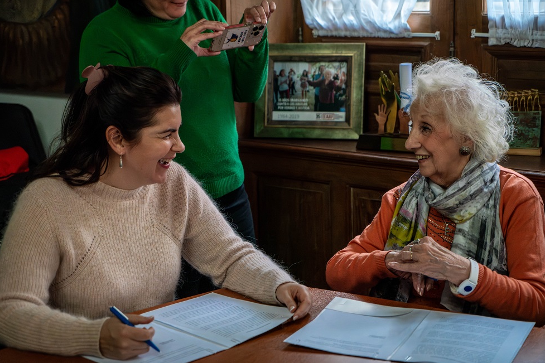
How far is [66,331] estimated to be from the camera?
125cm

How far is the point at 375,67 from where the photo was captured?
2.95m

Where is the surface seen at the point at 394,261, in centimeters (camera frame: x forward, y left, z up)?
(160, -31, -21)

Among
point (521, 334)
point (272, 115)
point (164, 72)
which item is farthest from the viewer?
point (272, 115)

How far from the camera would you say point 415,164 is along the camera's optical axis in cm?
244

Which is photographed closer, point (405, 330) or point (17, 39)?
point (405, 330)

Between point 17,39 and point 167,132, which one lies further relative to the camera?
point 17,39

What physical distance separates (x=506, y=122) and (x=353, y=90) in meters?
1.15

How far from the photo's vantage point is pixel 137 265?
153 centimetres

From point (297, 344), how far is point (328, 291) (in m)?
0.30

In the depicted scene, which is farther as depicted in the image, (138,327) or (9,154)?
(9,154)

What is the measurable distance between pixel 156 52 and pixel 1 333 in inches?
41.3

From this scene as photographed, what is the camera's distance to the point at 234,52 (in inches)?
87.3

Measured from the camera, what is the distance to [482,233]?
1.69 meters

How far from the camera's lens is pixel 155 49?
2.03 m

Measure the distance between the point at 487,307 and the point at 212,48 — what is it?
1.11 meters

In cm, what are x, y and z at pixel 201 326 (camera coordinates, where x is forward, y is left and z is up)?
(136, 15, -31)

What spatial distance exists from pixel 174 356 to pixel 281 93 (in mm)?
1957

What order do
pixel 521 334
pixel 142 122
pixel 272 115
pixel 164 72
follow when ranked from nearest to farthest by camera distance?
pixel 521 334, pixel 142 122, pixel 164 72, pixel 272 115

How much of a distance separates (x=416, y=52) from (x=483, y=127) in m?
1.22

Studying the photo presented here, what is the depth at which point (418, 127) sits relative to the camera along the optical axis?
177 centimetres

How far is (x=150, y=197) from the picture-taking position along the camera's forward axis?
5.34 feet

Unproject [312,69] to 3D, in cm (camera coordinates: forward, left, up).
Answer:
(295, -19, 53)
